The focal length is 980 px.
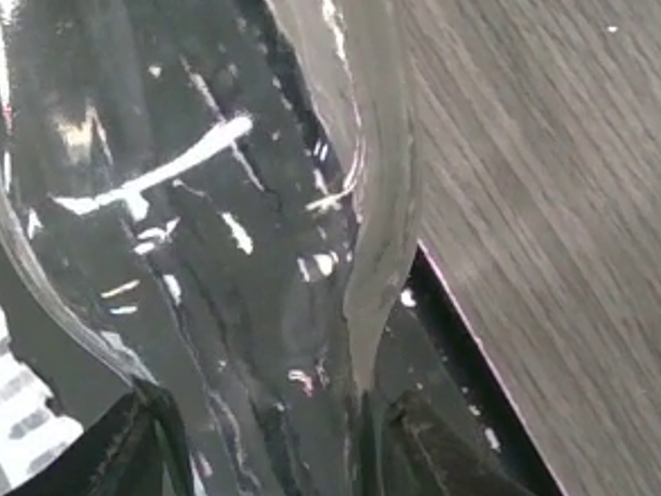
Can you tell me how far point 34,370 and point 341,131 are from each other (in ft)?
0.510

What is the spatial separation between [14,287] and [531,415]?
138 millimetres

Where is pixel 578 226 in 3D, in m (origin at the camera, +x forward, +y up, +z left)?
(0.207, 0.004, -0.052)

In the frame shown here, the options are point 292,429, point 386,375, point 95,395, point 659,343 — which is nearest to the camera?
point 292,429

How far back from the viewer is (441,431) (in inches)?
4.88

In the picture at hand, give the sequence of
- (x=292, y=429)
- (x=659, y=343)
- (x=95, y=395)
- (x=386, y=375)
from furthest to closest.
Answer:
(x=95, y=395) > (x=386, y=375) > (x=659, y=343) > (x=292, y=429)

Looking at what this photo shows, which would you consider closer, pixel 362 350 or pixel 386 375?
pixel 362 350

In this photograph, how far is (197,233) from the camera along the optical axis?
0.132 metres

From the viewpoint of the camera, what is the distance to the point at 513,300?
213 mm

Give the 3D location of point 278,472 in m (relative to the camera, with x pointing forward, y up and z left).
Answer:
(0.128, -0.030, 0.007)

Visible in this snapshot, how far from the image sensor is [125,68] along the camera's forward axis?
134mm

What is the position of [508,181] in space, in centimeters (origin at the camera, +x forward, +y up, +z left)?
(21.2, 1.4, -3.8)

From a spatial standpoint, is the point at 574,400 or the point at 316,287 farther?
the point at 574,400

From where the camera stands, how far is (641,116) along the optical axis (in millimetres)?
202

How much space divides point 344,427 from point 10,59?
0.228ft

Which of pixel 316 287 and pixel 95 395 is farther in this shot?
pixel 95 395

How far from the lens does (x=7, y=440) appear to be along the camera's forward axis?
0.262 m

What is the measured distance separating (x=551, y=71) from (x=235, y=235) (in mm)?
103

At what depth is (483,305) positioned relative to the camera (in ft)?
0.707

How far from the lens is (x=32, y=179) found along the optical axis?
13.6 centimetres

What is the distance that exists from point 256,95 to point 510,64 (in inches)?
3.72

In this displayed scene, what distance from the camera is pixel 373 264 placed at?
0.136m
